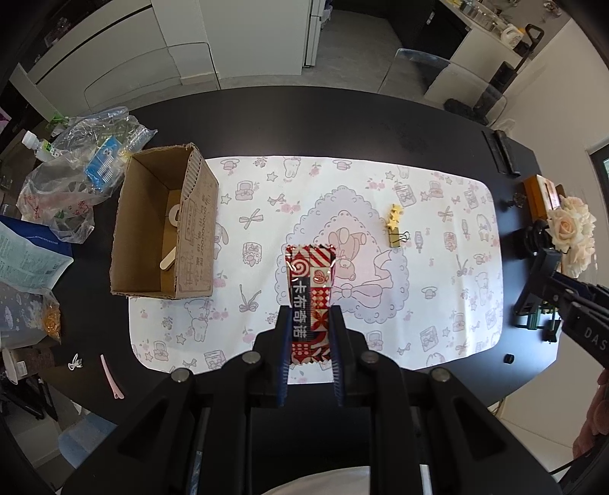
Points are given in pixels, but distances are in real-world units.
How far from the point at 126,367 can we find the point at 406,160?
0.713 metres

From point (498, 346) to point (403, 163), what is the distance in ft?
1.578

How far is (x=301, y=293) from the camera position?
0.388 feet

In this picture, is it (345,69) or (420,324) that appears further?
(345,69)

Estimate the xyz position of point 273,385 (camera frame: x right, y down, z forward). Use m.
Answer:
(-0.012, 0.043, 0.066)

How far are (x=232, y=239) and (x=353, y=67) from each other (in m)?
1.792

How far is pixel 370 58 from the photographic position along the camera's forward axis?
1423mm

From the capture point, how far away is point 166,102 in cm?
40.9

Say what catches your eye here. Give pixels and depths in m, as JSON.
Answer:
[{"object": "cardboard box", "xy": [197, 243], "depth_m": 0.294}, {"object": "gold binder clip", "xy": [395, 228], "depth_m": 0.389}, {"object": "red packet", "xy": [310, 300], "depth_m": 0.118}, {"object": "table", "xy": [343, 122], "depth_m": 0.429}, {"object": "mat", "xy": [437, 267], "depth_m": 0.398}]

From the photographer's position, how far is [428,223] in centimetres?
41.0

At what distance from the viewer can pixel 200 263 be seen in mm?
303

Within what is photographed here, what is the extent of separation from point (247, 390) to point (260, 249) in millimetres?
321

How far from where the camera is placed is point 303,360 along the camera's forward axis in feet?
0.380

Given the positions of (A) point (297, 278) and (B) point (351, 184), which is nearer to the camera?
(A) point (297, 278)

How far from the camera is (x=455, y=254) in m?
0.406

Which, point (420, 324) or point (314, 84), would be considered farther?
point (314, 84)

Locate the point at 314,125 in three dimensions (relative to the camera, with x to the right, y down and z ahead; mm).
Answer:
(9, -253, 421)

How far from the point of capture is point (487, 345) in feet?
1.259
